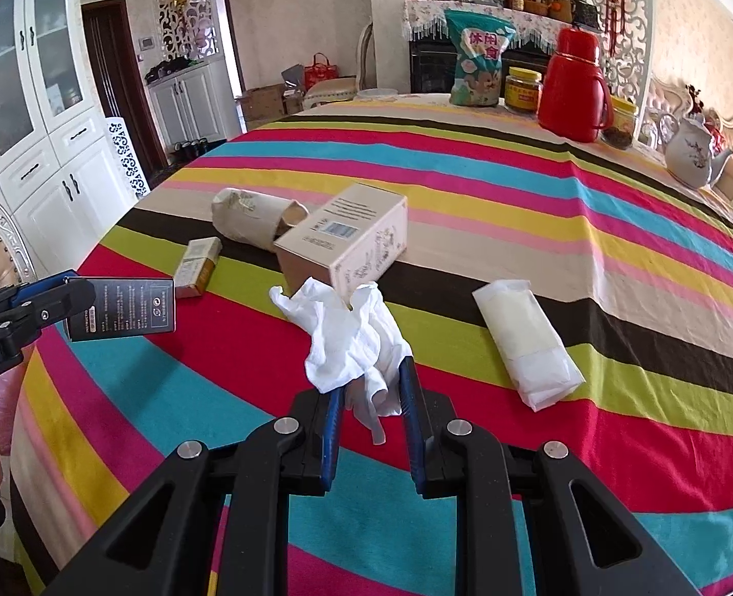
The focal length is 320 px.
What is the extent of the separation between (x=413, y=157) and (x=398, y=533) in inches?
16.34

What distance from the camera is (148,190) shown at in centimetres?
180.7

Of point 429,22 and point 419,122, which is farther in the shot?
point 429,22

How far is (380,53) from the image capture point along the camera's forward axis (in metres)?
1.963

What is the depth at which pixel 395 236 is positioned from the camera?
0.245 metres

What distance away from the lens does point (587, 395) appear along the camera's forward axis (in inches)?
6.14

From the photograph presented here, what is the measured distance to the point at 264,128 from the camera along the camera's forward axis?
22.48 inches

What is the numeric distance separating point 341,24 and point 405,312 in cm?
401.3

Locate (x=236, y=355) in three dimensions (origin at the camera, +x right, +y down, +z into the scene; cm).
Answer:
(-9.2, 4.1, 20.8)

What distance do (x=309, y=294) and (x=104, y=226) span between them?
6.454 ft

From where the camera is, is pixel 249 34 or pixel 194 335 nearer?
pixel 194 335

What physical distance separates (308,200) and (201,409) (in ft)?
0.810

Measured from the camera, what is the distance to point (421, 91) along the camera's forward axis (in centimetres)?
188.6

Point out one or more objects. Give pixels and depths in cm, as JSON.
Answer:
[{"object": "white wrapped pack", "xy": [528, 341], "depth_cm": 17.0}]

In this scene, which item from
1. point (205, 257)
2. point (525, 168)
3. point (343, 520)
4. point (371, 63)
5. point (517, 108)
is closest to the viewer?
point (343, 520)

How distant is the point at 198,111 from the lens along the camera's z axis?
236.3 cm

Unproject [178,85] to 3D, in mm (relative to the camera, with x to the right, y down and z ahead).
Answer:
(-1827, -2031, 2120)

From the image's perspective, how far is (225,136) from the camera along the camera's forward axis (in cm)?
262.7
